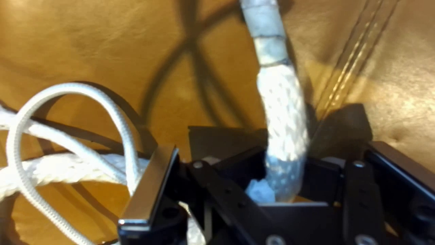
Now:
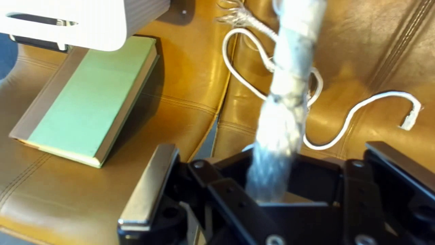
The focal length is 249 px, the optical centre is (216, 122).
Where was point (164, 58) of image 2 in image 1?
out of view
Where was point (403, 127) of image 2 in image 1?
out of view
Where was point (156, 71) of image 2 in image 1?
out of view
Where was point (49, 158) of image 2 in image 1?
out of view
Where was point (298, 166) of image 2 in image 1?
moved
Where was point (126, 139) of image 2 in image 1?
out of view
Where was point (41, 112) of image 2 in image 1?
out of view
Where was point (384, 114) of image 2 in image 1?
out of view
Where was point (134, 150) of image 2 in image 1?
out of view
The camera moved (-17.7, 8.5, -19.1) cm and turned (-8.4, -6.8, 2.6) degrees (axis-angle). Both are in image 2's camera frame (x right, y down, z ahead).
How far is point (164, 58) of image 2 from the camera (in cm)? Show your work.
Same point in image 1: out of view, so can't triangulate
Depth by eye ≈ 42.9 cm
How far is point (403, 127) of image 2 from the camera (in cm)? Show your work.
Same point in image 1: out of view, so can't triangulate
Depth by eye ≈ 38.2 cm
